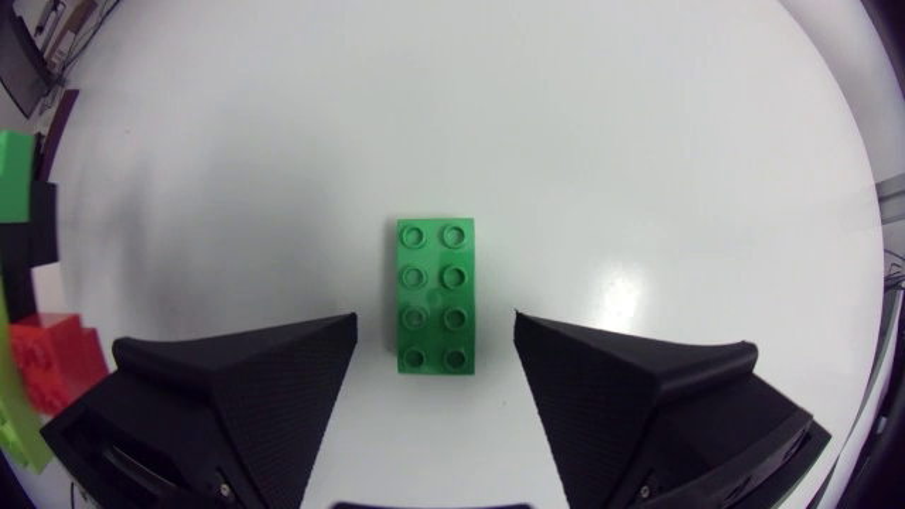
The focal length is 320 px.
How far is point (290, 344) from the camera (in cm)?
7.2
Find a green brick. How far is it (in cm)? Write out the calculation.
Position in the image: (434, 241)
Opposite edges: (436, 219), (436, 373)
Apparent size = 373 - 219 = 154 px
Actual size ≈ 6.2 cm
Depth = focal length · actual size / apparent size = 320 · 6.2 / 154 = 12.9 cm
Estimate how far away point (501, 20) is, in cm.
16.3
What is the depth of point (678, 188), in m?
0.14
